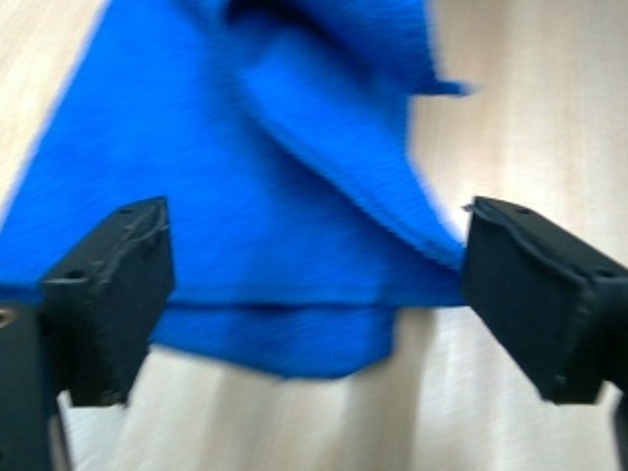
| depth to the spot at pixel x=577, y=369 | 7.4 centimeters |
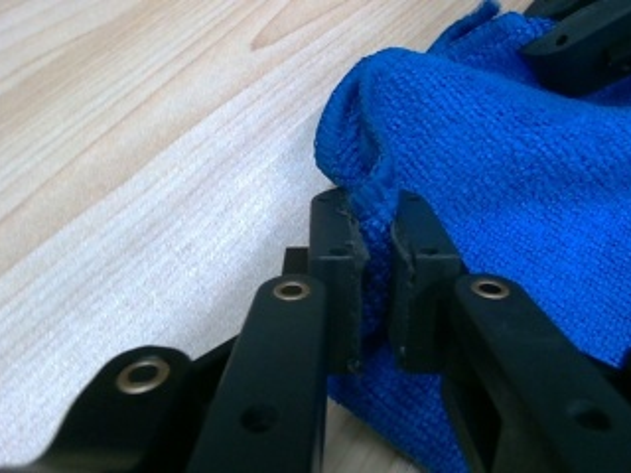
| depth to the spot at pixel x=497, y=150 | 9.6 centimeters |
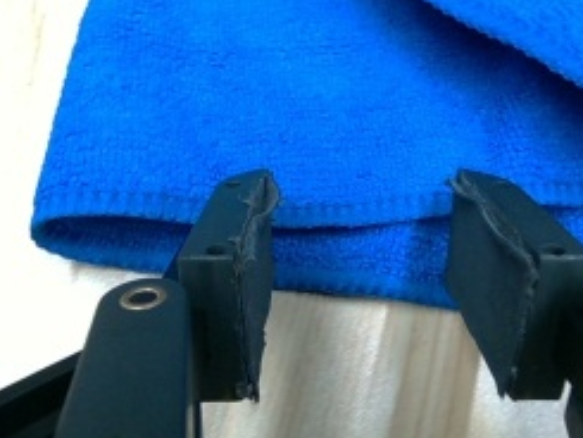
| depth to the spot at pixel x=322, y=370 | 10.1 centimeters |
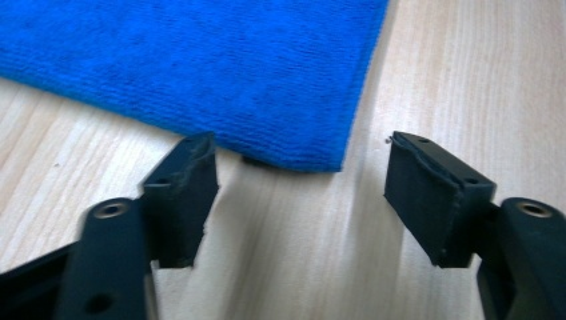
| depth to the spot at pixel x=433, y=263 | 7.5 centimeters |
